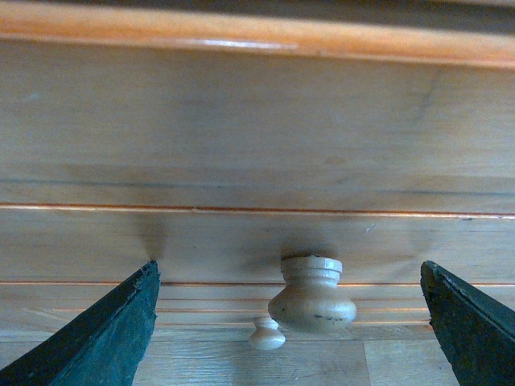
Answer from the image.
<question>What is the forward (approach-axis) distance from the jaw tips to the small knob @ 267,338?</question>
<answer>0.063 m</answer>
<question>What vertical correction in the tool frame aligns the tool tip with the small knob @ 267,338?</question>
<answer>0.120 m down</answer>
<question>If I wanted my jaws lined up with the small knob @ 267,338, how far would I slide sideways?</question>
<answer>0.002 m to the left</answer>
